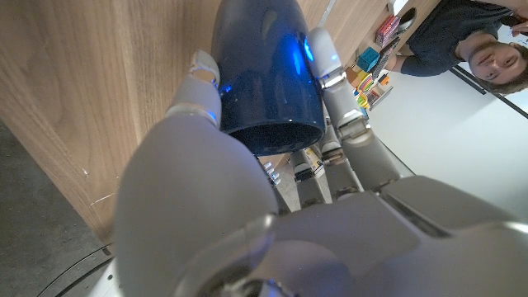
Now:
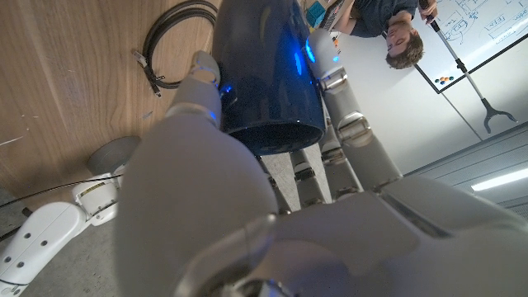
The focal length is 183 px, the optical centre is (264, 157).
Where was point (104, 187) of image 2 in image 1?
hidden
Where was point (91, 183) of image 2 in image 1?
hidden
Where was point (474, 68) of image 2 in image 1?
out of view
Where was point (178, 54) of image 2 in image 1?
hidden
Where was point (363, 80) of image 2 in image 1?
[424, 114]
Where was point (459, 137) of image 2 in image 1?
out of view
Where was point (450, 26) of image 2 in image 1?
out of view
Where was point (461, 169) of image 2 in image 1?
out of view
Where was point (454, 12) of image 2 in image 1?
out of view
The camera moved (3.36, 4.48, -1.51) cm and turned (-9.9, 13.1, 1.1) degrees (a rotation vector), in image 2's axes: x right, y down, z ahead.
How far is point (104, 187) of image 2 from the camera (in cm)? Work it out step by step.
In image 1: hidden, so can't triangulate
Estimated depth: about 33.3 cm
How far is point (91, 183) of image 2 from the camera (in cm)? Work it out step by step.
In image 1: hidden, so can't triangulate
Estimated depth: about 32.7 cm
